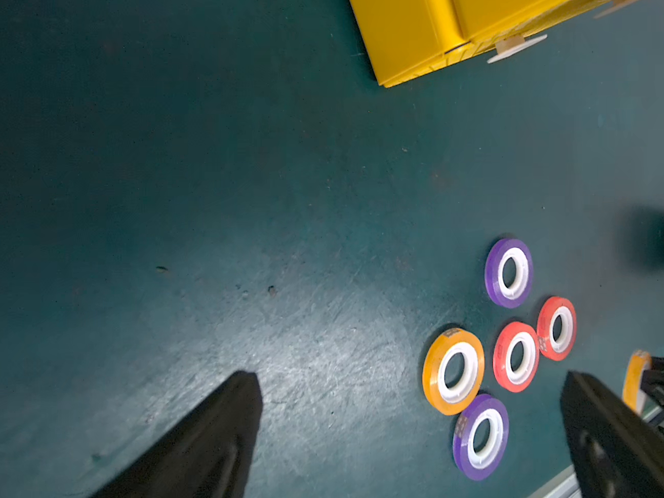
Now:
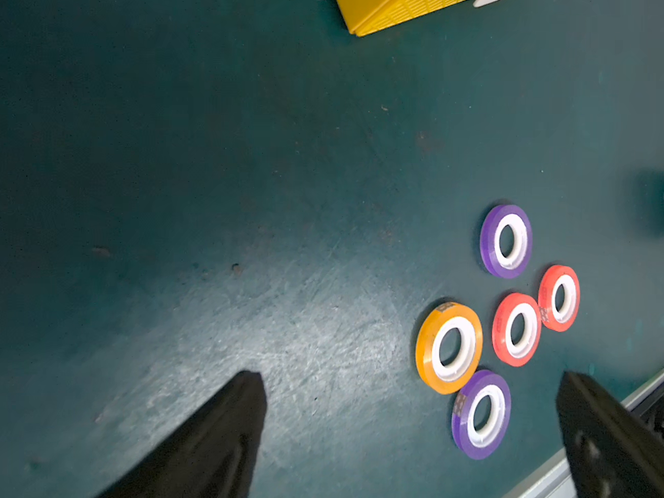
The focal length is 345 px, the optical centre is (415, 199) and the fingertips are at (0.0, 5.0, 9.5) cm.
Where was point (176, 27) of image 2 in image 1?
[235, 81]
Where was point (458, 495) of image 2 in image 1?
out of view
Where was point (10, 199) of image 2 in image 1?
[96, 225]
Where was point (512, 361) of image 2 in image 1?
[511, 387]
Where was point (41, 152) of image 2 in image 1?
[123, 186]
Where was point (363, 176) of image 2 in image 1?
[383, 210]
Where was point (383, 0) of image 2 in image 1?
[412, 64]
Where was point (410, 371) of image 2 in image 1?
[417, 392]
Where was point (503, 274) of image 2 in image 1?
[505, 303]
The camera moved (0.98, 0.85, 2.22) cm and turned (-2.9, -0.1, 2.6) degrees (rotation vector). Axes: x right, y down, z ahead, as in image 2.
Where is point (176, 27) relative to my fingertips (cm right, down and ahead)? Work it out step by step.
Same point in image 1: (235, 81)
Lens distortion: small
With the camera's turn undone = (235, 81) rotated by (2.9, 0.1, -2.6) degrees = (227, 70)
Parallax in x = 227 − 176 = 51 px
Pixels from centre = 227 − 415 = -188 px
Depth = (focal length × move right − pixels from centre × move ahead) / parallax = (345 × 0.98 − (-188) × 2.22) / 51 = (338.1 − (-417.36)) / 51 = 755.46 / 51 = 14.8 cm
Right of the camera ≈ -10.3 cm
Down from the camera ≈ -6.9 cm
Offset = (right, down, depth) − fingertips = (-10.3, -6.9, 14.8) − (0.0, 5.0, 9.5) = (-10.3, -11.9, 5.3) cm
Is that point where the fingertips would close? no
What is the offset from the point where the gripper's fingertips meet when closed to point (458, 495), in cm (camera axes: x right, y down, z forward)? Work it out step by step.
Same point in image 1: out of view, so can't triangulate
Depth by eye ≈ 23.8 cm
Right of the camera ≈ 3.0 cm
Down from the camera ≈ 19.2 cm
Offset = (right, down, depth) − fingertips = (3.0, 19.2, 23.8) − (0.0, 5.0, 9.5) = (3.0, 14.2, 14.3) cm
Is that point where the fingertips would close? no
